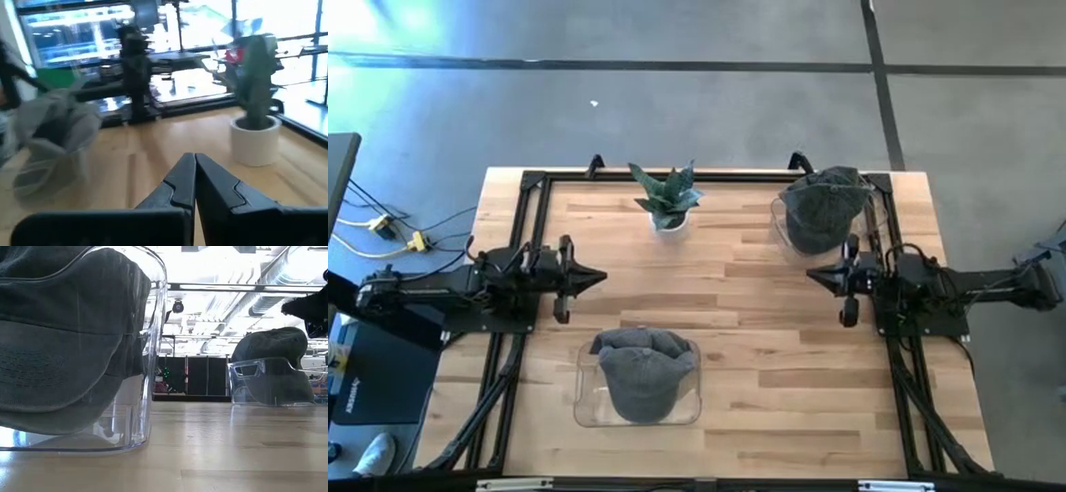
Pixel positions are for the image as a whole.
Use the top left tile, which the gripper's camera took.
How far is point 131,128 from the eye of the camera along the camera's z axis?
0.691 meters

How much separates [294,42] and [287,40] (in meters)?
0.110

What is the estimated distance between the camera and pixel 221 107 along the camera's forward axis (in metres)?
0.766

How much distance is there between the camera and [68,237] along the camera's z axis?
36 millimetres

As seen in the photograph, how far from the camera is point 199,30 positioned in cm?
307.8

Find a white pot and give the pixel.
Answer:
[254,146]

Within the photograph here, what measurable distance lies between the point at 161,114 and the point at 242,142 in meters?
0.369

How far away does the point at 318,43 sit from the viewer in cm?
334.0

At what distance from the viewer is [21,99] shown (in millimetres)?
685

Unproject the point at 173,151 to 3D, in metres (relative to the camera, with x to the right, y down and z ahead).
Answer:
(0.022, 0.065, 0.519)

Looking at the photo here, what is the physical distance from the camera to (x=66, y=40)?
10.185 feet

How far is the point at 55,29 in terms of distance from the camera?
3047 millimetres

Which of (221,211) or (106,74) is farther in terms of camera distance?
(106,74)

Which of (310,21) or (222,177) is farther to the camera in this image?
(310,21)

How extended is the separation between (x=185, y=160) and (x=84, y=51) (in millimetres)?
3444

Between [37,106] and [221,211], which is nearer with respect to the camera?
[221,211]

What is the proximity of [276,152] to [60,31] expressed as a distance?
3.352m

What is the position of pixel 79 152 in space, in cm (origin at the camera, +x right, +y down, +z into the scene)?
(-13.0, 4.6, 35.4)
